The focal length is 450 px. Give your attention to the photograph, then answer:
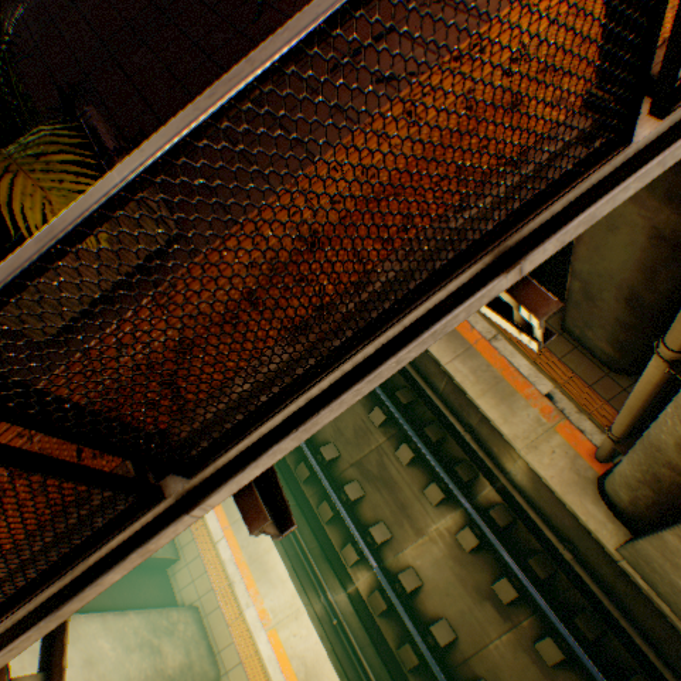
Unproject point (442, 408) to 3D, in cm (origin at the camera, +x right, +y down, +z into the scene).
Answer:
(205, 141, 915)

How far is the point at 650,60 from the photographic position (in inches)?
67.2

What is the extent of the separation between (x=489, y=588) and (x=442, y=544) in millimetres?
1037

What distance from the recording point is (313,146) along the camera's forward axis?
2.69 meters

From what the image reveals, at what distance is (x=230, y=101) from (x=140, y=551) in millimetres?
1987

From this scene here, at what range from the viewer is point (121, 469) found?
2116mm

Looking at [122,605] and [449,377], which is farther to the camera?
[449,377]

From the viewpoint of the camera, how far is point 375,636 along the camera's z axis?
26.2ft

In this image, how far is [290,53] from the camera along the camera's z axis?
108 cm

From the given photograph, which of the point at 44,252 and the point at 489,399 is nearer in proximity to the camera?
the point at 44,252

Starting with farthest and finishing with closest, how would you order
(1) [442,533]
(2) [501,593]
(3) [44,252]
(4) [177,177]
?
1. (1) [442,533]
2. (2) [501,593]
3. (4) [177,177]
4. (3) [44,252]

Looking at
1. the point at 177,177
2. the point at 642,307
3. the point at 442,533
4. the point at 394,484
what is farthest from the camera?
the point at 394,484

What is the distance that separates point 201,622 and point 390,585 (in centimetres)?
348

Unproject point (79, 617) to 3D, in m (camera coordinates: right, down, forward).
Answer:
(-3.53, 3.76, 5.67)

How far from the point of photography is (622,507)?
20.3ft

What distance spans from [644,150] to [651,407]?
4.57m

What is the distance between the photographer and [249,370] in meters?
2.12

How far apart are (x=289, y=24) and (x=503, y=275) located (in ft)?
4.51

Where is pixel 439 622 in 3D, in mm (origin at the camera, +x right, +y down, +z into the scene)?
(1731, 4945, 7555)

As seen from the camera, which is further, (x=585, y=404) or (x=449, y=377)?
(x=449, y=377)

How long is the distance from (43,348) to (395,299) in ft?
7.32

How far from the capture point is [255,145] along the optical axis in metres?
2.89

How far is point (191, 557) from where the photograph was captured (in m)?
8.41
